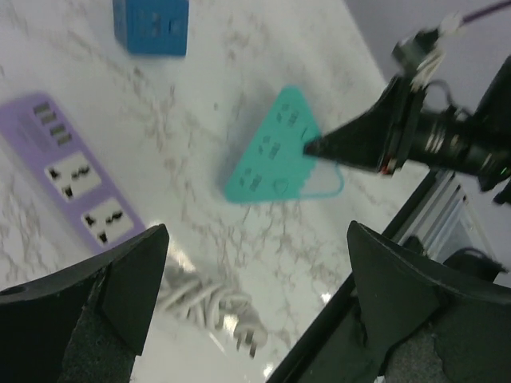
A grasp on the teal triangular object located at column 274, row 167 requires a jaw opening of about seven centimetres.
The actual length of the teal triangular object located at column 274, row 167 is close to twelve centimetres.
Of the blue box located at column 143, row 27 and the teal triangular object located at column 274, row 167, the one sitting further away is the teal triangular object.
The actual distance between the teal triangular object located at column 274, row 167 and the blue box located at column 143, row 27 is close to nineteen centimetres.
